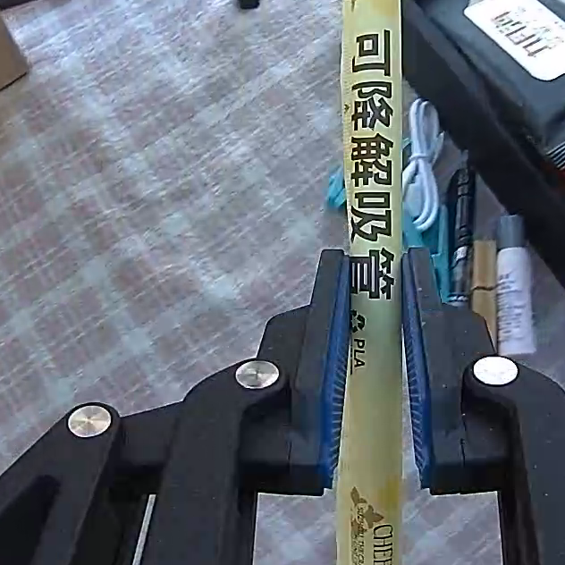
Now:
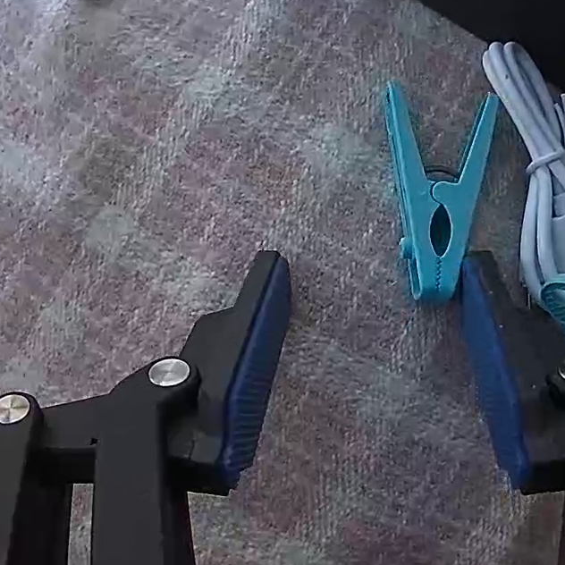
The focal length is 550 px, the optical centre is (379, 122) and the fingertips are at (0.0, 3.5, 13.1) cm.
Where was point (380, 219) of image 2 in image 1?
[334, 156]
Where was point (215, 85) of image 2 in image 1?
[285, 72]
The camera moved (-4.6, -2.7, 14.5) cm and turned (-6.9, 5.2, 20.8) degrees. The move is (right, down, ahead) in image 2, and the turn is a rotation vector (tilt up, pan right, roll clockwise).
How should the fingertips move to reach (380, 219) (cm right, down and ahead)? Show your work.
Match in image 1: (334, 156)
Lens distortion: small
With the camera's turn undone = (334, 156) rotated by (6.9, -5.2, -20.8) degrees = (288, 114)
Parallax in y = 114 - 219 = -105 px
Pixels from centre = 114 - 122 = -8 px
Depth = (focal length * move down - pixels from centre * move ahead) / parallax = (550 * (-2.7) - (-8) * 14.5) / (-105) = (-1485 - (-116)) / (-105) = -1369 / (-105) = 13.0 cm
Right of the camera = (x - centre x) * depth / focal length = (380 - 379) * 13.0 / 550 = 0.0 cm
Down from the camera = (y - centre y) * depth / focal length = (219 - 122) * 13.0 / 550 = 2.3 cm
From the fingertips = (right, down, depth) - fingertips = (0.0, 2.3, 13.0) - (0.0, 3.5, 13.1) = (0.0, -1.2, -0.1) cm
Is that point where the fingertips would close? maybe
